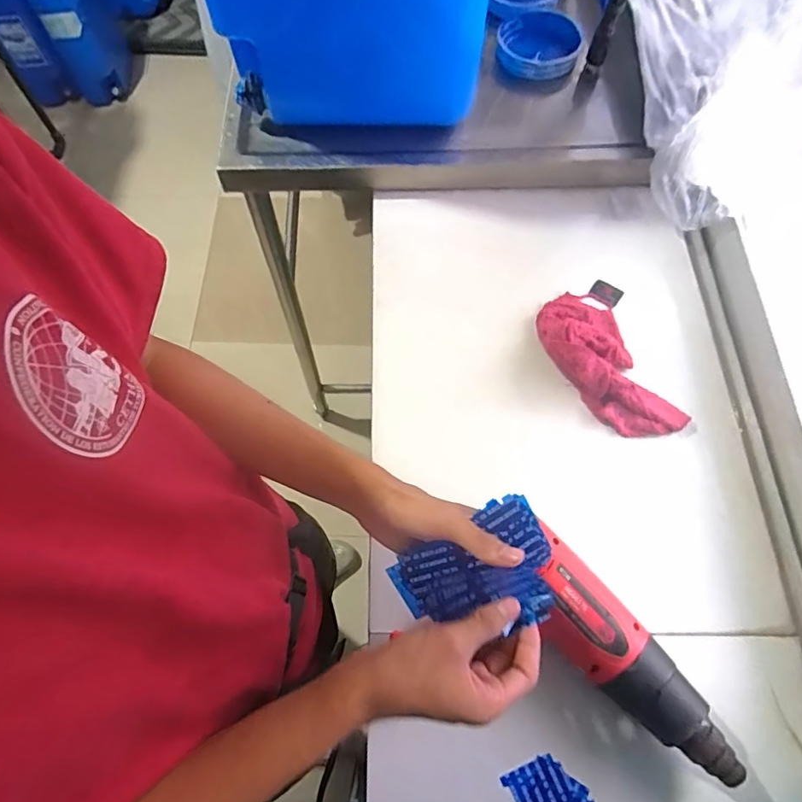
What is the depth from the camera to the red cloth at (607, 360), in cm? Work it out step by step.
Edges: (567, 293), (646, 437)
Actual span parallel to the image plane ≈ 19.2 cm
Span in the image = sqrt((646 - 567)^2 + (437 - 293)^2) = 164 px
Focal length ≈ 510 px
Distance = focal length * actual span / span in the image = 510 * 19.2 / 164 = 59.7 cm
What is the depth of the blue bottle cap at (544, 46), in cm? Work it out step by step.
Edges: (495, 46), (582, 46)
Actual span parallel to the image plane ≈ 13.0 cm
Span in the image = 582 - 495 = 87 px
Distance = focal length * actual span / span in the image = 510 * 13.0 / 87 = 76.2 cm
